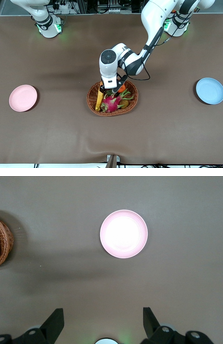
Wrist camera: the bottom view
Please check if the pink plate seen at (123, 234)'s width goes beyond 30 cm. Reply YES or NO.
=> NO
